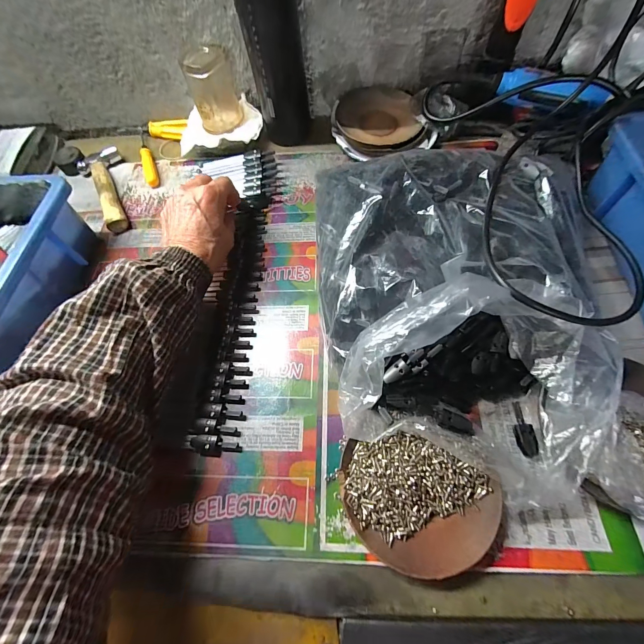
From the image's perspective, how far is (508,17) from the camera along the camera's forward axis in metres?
0.330

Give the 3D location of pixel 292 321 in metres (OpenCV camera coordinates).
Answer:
(-0.031, 0.000, 0.319)

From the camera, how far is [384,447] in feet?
0.792

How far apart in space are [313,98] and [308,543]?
54.2 centimetres

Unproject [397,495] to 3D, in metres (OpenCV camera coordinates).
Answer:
(0.056, 0.129, 0.227)

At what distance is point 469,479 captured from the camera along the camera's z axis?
23.0 centimetres

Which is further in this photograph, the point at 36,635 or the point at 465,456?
the point at 465,456

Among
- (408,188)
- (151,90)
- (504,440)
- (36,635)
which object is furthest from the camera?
(151,90)

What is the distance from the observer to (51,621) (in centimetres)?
13.4

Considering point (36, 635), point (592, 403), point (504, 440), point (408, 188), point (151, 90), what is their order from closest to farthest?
1. point (36, 635)
2. point (592, 403)
3. point (504, 440)
4. point (408, 188)
5. point (151, 90)

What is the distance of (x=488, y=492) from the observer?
0.749 ft

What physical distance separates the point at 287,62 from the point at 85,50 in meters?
0.270

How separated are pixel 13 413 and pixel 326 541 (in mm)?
218

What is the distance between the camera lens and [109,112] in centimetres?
46.2

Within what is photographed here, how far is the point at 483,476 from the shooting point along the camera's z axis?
23.1 centimetres

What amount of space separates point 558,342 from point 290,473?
0.242 metres

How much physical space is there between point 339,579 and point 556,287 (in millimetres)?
276

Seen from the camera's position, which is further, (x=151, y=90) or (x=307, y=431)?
(x=151, y=90)

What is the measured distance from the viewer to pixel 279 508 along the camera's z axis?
0.245 meters

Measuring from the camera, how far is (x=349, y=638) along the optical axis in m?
0.202

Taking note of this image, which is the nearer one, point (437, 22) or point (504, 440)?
point (504, 440)

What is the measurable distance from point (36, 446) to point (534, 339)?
346 millimetres

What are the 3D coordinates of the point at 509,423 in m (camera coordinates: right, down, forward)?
(0.159, 0.086, 0.260)
